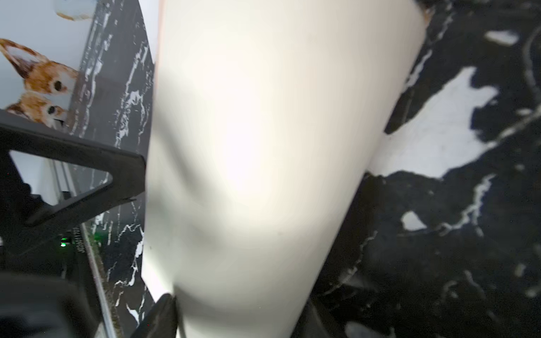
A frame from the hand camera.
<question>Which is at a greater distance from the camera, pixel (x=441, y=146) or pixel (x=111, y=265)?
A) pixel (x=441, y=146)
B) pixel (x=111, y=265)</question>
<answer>B) pixel (x=111, y=265)</answer>
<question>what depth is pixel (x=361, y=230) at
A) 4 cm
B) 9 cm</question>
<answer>B) 9 cm</answer>
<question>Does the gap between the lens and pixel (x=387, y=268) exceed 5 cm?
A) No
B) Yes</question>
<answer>B) Yes</answer>
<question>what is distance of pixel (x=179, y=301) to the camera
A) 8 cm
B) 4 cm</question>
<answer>A) 8 cm</answer>
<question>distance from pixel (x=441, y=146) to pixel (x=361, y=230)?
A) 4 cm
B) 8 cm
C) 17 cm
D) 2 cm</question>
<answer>A) 4 cm</answer>
